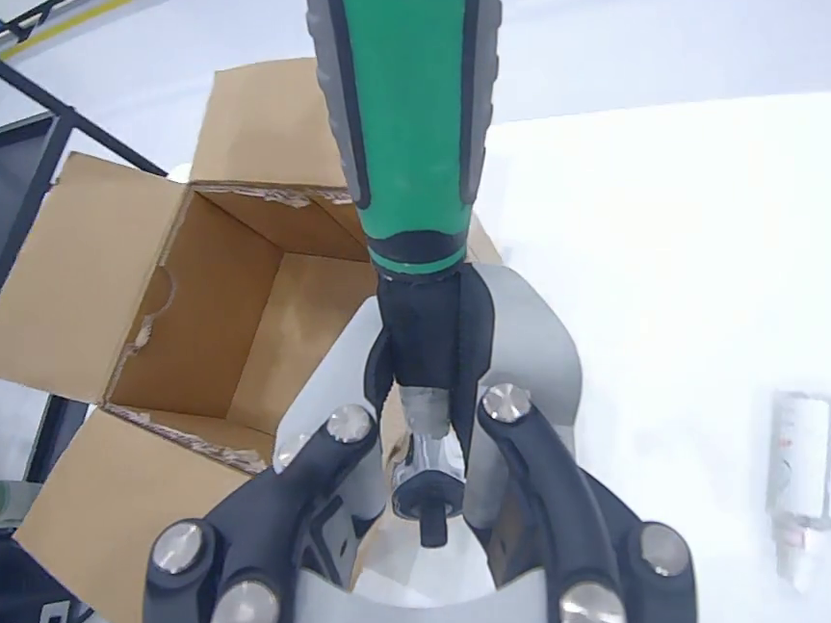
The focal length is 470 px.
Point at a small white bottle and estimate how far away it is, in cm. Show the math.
Pixel: (804, 470)
Opposite edges: (798, 589), (806, 393)
Apparent size = sqrt((806 - 798)**2 + (589 - 393)**2) = 196 px
Real size ~ 14.0 cm
Distance = focal length * real size / apparent size = 470 * 14.0 / 196 = 33.6 cm
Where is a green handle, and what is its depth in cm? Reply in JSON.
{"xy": [402, 12], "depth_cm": 6.0}
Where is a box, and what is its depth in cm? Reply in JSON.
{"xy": [223, 312], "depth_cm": 50.9}
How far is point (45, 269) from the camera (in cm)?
41.5
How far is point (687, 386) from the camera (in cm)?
39.1
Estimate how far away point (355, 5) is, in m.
0.06
